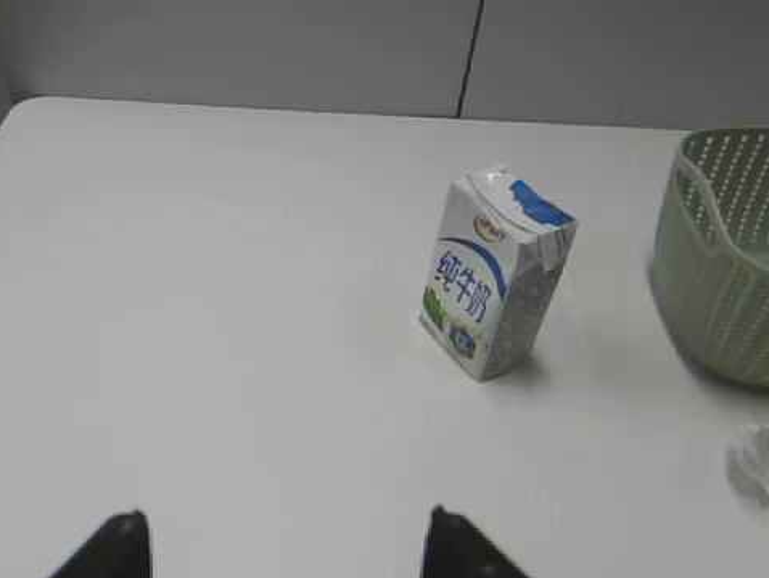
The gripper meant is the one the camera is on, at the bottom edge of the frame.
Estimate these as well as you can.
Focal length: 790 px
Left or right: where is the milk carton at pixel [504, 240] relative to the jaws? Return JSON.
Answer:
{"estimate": "right"}
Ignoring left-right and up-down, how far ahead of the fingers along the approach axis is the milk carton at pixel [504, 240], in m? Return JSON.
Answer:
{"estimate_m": 0.317}
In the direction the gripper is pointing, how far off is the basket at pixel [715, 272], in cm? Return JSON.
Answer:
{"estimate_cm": 33.1}
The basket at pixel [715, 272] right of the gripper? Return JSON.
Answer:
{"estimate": true}
